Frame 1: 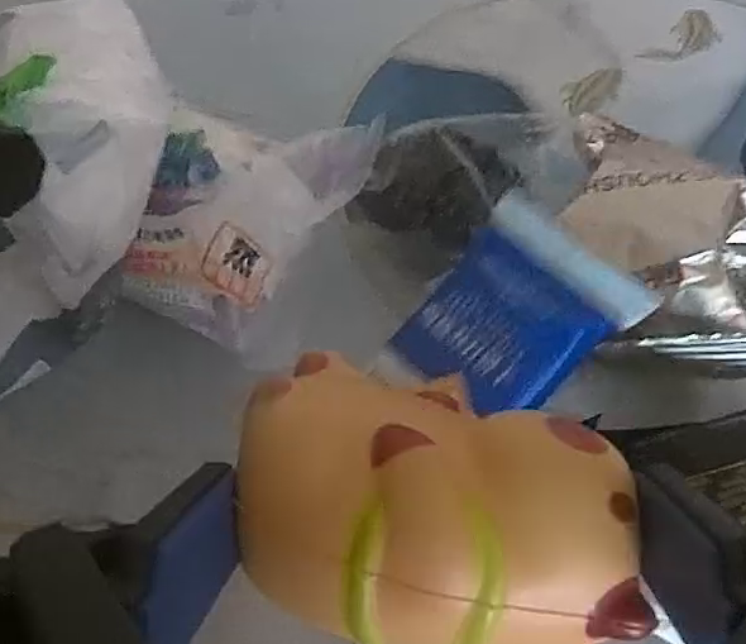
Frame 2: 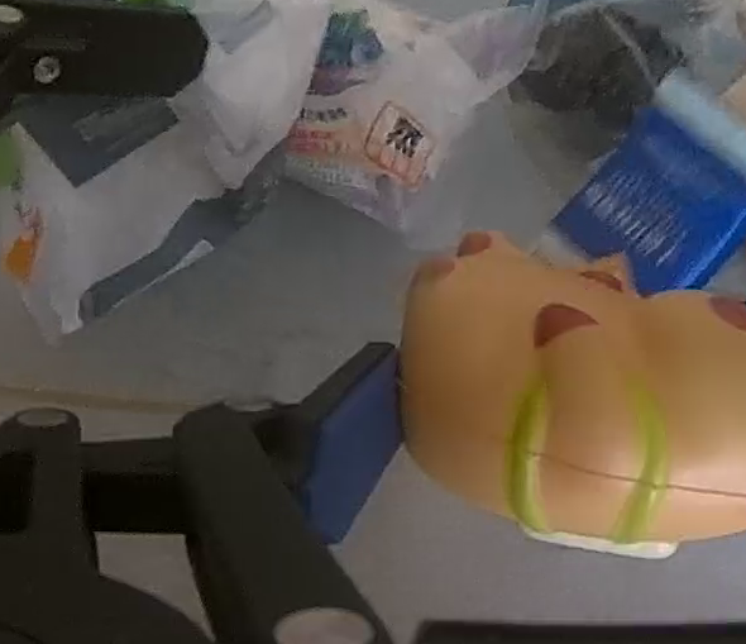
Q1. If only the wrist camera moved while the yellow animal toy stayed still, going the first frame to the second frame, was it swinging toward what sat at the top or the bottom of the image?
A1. The bottom.

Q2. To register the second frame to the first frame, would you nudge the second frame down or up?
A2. Down.

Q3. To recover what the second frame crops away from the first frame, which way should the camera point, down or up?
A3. Up.

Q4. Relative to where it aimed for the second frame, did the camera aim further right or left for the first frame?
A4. Right.

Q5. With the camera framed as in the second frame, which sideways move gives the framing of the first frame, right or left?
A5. Right.

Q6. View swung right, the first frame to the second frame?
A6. No.

